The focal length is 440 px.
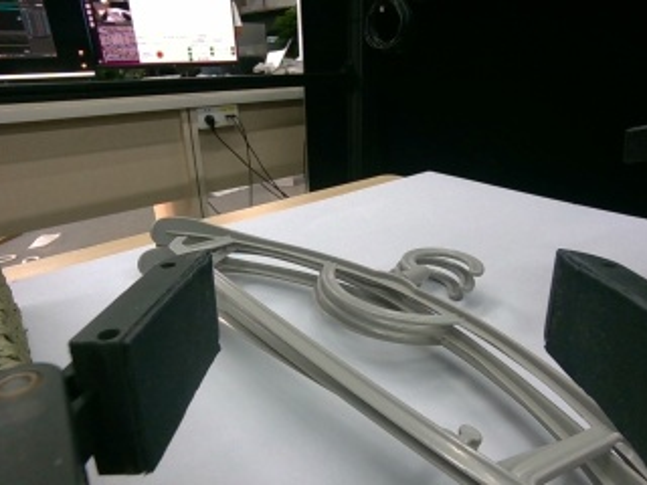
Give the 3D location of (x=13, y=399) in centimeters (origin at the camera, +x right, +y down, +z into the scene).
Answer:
(-4.2, 2.1, 6.1)

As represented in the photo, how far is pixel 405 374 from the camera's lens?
0.28 metres

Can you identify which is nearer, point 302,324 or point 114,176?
point 302,324

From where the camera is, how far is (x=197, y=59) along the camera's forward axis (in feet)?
6.43

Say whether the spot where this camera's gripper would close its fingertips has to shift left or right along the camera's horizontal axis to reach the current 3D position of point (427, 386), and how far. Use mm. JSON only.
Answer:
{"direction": "right", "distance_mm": 49}

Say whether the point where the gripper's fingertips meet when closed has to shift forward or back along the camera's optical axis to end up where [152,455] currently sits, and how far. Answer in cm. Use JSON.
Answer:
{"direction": "back", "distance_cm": 4.0}

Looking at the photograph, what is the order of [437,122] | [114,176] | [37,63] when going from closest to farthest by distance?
[114,176]
[437,122]
[37,63]

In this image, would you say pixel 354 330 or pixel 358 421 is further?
pixel 354 330

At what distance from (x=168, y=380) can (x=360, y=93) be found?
1.46 m

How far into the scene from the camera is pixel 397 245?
0.47 metres

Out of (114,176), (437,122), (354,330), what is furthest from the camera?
(437,122)

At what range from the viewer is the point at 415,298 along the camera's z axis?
0.32m

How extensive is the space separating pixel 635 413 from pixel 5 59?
2270mm

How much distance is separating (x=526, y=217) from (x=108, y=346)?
0.55m

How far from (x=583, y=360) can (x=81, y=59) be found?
7.206 ft

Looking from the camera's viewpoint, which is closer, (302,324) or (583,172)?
(302,324)

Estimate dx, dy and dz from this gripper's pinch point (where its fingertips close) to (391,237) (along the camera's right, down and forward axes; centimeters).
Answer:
(6.0, -1.3, 37.6)

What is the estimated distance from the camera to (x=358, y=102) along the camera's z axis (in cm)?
145.0

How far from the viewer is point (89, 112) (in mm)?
1097

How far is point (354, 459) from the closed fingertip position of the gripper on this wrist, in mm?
152

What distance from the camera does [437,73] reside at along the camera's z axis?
4.355 feet

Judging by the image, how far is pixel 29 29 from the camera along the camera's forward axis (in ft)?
5.86

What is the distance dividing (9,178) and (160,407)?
47.74 inches

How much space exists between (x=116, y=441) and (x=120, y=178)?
1.28m

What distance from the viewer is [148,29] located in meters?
1.84

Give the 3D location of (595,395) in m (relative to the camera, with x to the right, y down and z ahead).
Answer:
(0.053, 0.030, 0.083)

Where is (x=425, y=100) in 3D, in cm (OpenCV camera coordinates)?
(32.7, -45.4, 138.0)
